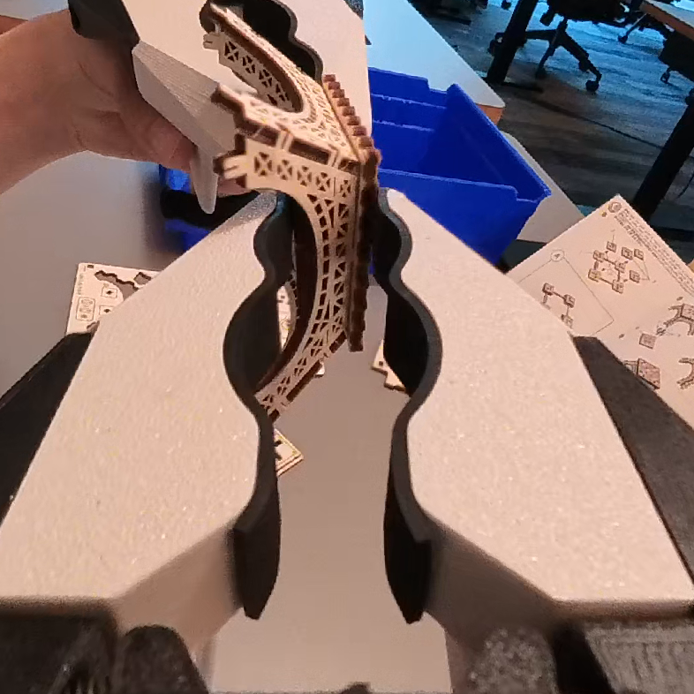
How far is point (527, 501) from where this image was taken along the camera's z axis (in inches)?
2.96

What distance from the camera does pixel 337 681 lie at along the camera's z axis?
341mm

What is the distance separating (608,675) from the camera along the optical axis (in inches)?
2.46

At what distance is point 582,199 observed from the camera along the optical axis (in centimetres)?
272.5
